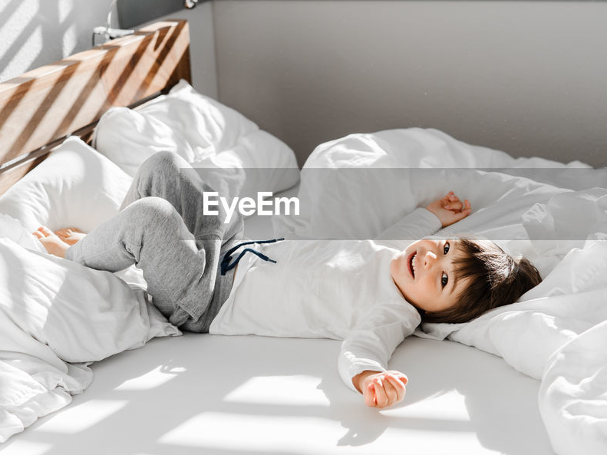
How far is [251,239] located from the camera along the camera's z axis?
2160 millimetres

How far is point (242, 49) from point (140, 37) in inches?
30.1

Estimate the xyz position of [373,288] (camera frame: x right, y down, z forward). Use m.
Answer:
(0.14, 0.12, 1.79)

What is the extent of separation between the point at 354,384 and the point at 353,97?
172cm

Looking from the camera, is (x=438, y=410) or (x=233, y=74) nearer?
(x=438, y=410)

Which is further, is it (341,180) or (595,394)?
(341,180)

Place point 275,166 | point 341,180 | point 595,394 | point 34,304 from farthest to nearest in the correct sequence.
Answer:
point 275,166
point 341,180
point 34,304
point 595,394

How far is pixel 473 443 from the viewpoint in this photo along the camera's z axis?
136cm

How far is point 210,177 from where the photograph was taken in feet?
7.42

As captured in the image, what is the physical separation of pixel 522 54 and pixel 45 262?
1.76m

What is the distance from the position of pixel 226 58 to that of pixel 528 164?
4.08 ft

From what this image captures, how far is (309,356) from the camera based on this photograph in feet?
5.56

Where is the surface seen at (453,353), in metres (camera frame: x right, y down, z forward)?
(0.28, 0.23, 1.69)

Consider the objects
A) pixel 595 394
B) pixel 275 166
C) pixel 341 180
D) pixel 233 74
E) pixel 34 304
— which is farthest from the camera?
pixel 233 74

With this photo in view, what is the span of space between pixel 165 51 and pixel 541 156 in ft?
4.06

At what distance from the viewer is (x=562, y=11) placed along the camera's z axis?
9.08 feet

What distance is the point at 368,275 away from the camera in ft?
5.93

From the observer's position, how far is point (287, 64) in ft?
10.3

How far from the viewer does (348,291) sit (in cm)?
178

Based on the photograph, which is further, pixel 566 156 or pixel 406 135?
pixel 566 156

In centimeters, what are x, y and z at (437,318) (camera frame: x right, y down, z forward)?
(26, 18, 176)

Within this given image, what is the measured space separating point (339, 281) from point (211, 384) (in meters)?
0.35

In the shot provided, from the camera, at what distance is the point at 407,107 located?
3.03m
